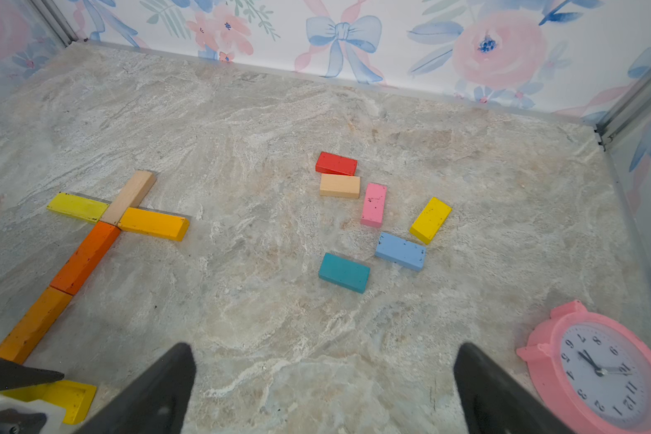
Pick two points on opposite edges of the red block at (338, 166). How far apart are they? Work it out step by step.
Physical size ~ 6.1 cm
Edge pixels: (317, 161), (355, 170)
Apparent size = sqrt((355 - 317)**2 + (170 - 161)**2) = 39 px
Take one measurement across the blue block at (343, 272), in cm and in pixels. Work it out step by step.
Physical size ~ 6.0 cm
Edge pixels: (321, 265), (367, 281)
Apparent size = sqrt((367 - 321)**2 + (281 - 265)**2) = 49 px
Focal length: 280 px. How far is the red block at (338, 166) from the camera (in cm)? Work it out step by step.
Distance from the camera = focal length * physical size / apparent size = 280 * 6.1 / 39 = 43.8 cm
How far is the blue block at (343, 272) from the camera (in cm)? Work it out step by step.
Distance from the camera = focal length * physical size / apparent size = 280 * 6.0 / 49 = 34.3 cm
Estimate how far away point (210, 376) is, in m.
0.305
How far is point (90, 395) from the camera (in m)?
0.292
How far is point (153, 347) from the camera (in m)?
0.319
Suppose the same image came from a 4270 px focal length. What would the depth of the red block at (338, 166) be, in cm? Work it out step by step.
Distance from the camera = focal length * physical size / apparent size = 4270 * 6.1 / 39 = 667.9 cm
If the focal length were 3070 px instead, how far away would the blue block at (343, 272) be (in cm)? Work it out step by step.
Distance from the camera = focal length * physical size / apparent size = 3070 * 6.0 / 49 = 375.9 cm
